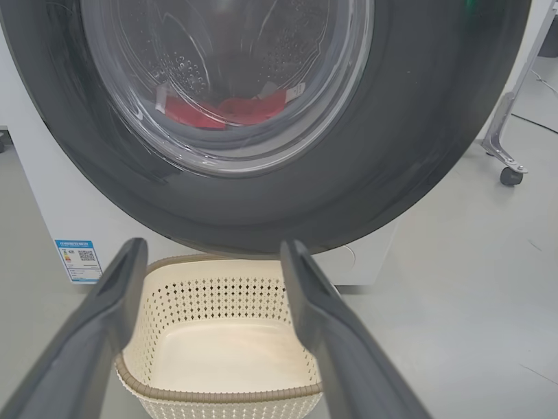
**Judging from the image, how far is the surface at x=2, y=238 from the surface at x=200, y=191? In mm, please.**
587 mm

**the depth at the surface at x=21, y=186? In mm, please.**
815 mm

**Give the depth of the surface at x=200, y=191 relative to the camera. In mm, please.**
417 mm

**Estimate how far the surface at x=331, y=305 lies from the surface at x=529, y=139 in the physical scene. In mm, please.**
1546 mm

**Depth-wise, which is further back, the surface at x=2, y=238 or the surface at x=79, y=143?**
the surface at x=2, y=238

